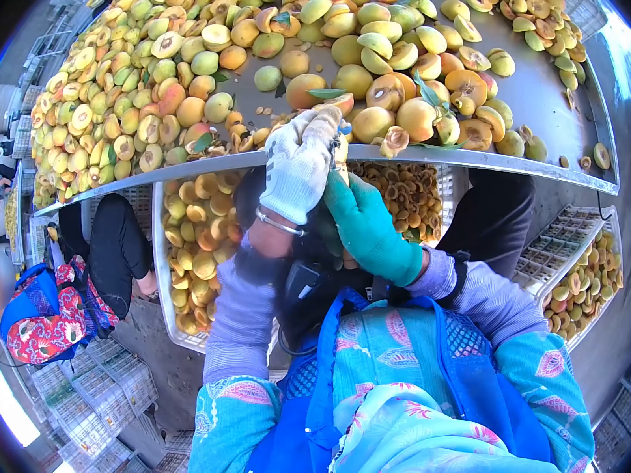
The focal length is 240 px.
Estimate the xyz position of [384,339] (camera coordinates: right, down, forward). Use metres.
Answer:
(0.072, 0.109, 0.232)

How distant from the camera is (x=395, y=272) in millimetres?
225

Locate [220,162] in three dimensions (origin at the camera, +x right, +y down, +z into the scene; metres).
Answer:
(-0.152, -0.118, 0.352)

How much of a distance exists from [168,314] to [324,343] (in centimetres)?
64.6

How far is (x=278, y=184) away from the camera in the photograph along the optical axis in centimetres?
21.5

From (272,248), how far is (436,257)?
6.63 inches

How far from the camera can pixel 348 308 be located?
0.326 m

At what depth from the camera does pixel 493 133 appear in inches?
10.51

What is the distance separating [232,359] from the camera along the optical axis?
24.5 cm

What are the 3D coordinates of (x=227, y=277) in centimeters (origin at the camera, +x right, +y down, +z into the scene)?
(-9.8, 4.5, 25.5)

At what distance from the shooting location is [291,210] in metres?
0.221

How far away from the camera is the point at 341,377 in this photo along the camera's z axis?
204 millimetres

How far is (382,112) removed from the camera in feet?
0.896

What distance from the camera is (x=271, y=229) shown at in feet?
0.763
